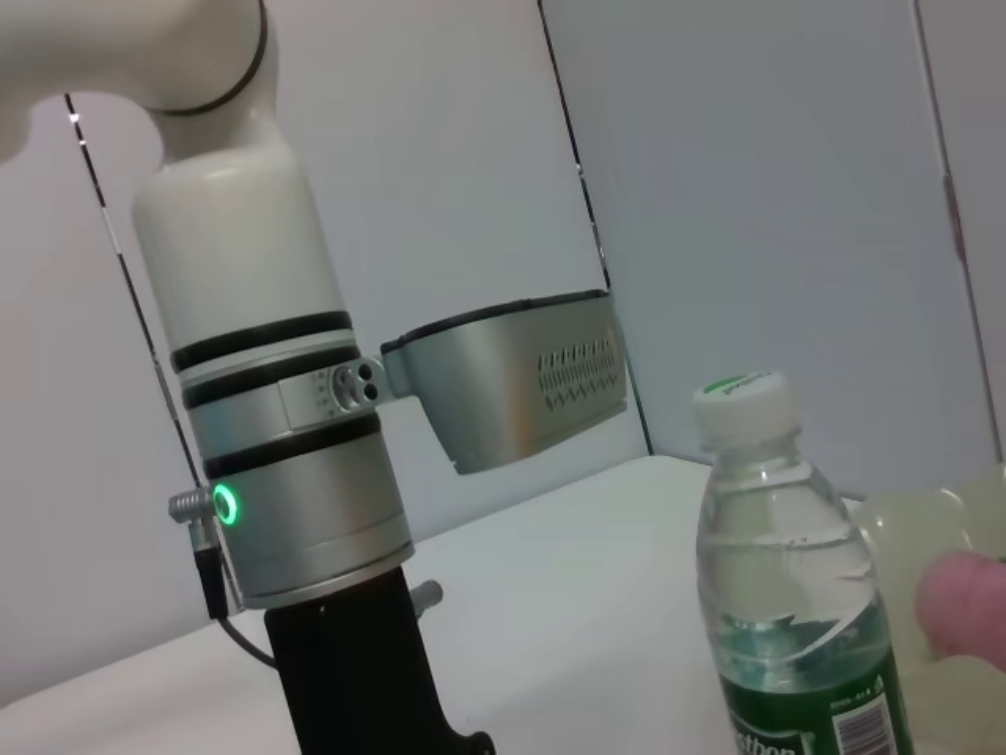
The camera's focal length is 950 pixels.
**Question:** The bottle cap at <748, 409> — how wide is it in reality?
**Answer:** About 3.1 cm.

